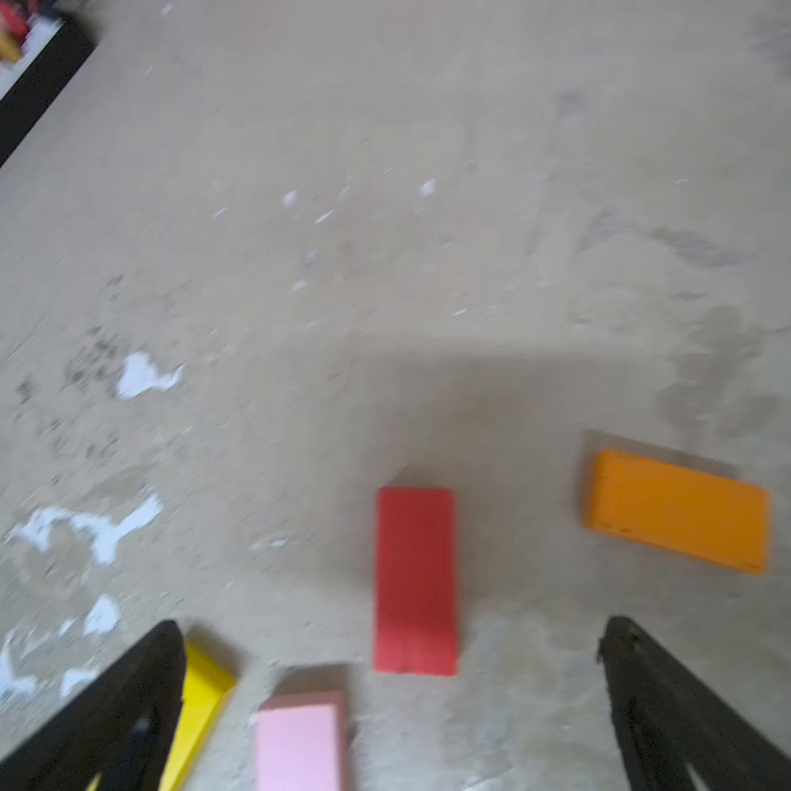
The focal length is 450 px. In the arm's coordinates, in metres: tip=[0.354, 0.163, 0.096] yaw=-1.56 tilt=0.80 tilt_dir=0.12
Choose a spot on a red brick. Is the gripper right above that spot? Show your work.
Red brick: pixel (416, 548)
Where the gripper would land: (408, 609)
Offset right in the image ≈ 0.003 m
Offset up in the image ≈ 0.019 m
Image right, in the arm's axes = (cos(yaw), sin(yaw)) = (cos(-1.56), sin(-1.56)) = (0.011, -1.000)
Image up, in the arm's axes = (-sin(yaw), cos(yaw)) = (1.000, 0.011)
Move = offset right × image right + offset up × image up = 0.003 × (0.011, -1.000) + 0.019 × (1.000, 0.011) = (0.019, -0.003) m
Target = tip + move = (0.354, 0.163) + (0.019, -0.003) = (0.373, 0.160) m
Distance to move = √(0.019² + (-0.003)²) = 0.019 m
Lined up (within 0.02 m)? 0.019 < 0.02, so yes
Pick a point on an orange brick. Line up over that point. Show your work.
Orange brick: pixel (680, 509)
Where the gripper would land: (408, 609)
Offset right in the image ≈ 0.097 m
Offset up in the image ≈ 0.031 m
Image right, in the arm's axes = (cos(yaw), sin(yaw)) = (cos(-1.56), sin(-1.56)) = (0.011, -1.000)
Image up, in the arm's axes = (-sin(yaw), cos(yaw)) = (1.000, 0.011)
Move = offset right × image right + offset up × image up = 0.097 × (0.011, -1.000) + 0.031 × (1.000, 0.011) = (0.032, -0.097) m
Target = tip + move = (0.354, 0.163) + (0.032, -0.097) = (0.386, 0.066) m
Distance to move = √(0.032² + (-0.097)²) = 0.102 m
Lined up before moving (within 0.02 m)? 0.102 ≥ 0.02, so no
